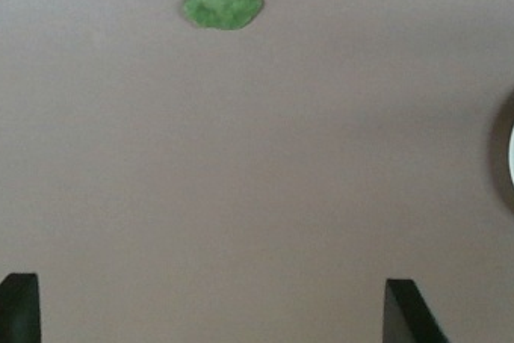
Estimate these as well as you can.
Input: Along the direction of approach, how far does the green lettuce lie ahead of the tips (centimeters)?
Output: 41.5 cm
